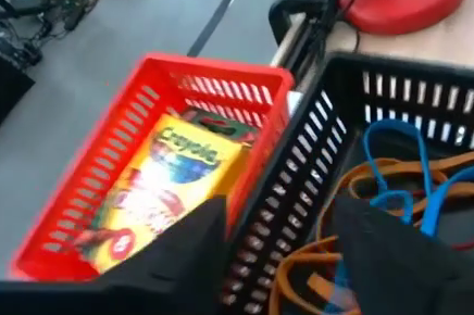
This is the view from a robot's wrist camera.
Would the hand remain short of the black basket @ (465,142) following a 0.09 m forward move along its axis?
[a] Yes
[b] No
b
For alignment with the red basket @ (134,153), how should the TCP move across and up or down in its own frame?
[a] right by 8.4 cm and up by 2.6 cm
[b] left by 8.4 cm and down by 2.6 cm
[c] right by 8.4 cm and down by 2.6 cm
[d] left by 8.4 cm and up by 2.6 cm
b
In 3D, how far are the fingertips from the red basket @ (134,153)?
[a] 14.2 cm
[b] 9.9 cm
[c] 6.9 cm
a
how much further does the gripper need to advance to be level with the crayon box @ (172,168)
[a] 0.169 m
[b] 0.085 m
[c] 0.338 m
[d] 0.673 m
b
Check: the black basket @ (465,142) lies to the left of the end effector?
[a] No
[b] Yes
a
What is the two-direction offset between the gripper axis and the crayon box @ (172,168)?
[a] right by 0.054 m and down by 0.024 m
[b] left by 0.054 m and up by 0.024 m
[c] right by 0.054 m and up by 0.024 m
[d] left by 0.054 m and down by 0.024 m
d
